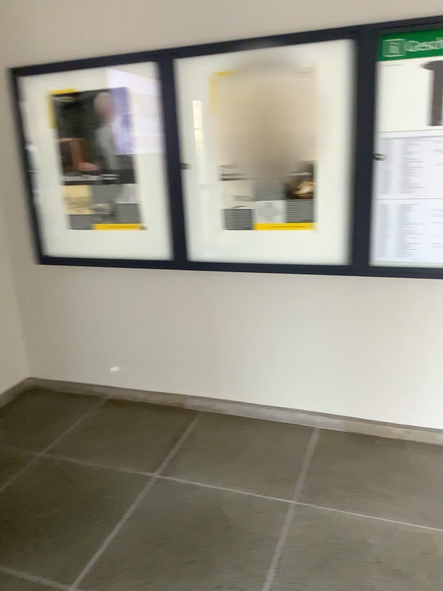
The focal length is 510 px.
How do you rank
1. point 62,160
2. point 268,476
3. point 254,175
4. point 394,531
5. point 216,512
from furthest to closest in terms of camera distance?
point 62,160
point 254,175
point 268,476
point 216,512
point 394,531

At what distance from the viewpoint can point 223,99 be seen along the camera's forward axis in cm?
254

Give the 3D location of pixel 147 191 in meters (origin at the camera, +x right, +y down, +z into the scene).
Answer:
(-0.41, -0.58, 2.84)

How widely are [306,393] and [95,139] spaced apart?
186 centimetres

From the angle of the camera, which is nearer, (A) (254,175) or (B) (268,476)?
(B) (268,476)

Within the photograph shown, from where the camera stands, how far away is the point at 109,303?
3157 millimetres

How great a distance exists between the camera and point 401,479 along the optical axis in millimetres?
2354

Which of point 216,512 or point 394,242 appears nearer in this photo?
point 216,512

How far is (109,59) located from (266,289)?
1.50m

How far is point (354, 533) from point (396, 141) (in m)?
1.70

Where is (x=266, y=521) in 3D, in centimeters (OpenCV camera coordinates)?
(19, 95, 213)

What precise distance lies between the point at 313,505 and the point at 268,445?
499mm

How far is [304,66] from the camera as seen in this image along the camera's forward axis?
2.37 m

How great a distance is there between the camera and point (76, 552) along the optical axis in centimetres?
202

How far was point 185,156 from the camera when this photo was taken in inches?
105

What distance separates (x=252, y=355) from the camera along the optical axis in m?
2.91

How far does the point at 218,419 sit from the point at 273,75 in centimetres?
187

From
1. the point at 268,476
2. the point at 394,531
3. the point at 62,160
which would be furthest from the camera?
the point at 62,160

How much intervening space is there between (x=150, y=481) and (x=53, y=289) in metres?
1.49

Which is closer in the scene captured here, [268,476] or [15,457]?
[268,476]

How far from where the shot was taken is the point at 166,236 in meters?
2.85

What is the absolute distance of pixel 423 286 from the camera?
2482 millimetres

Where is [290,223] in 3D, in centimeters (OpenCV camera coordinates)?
(35, -37, 260)
